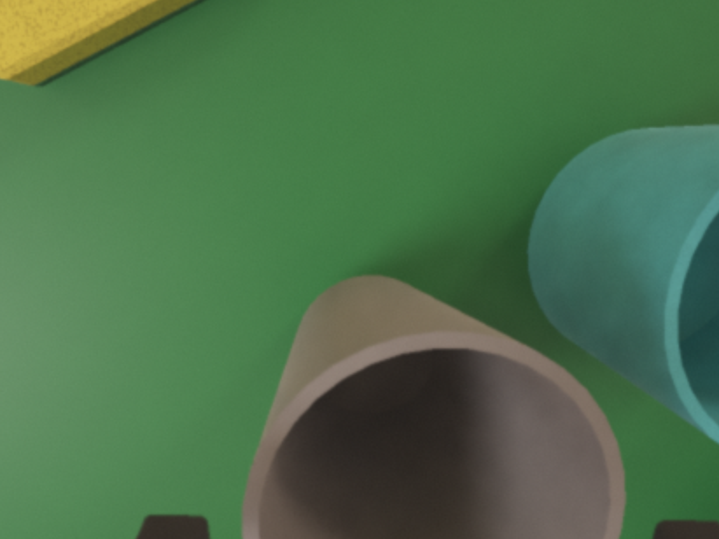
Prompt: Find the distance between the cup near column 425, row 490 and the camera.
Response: Roughly 18.9cm

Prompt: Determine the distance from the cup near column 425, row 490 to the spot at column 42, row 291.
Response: Roughly 13.7cm

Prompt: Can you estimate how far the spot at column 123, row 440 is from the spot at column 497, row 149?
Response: Roughly 16.0cm

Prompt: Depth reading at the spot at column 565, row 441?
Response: Roughly 14.5cm

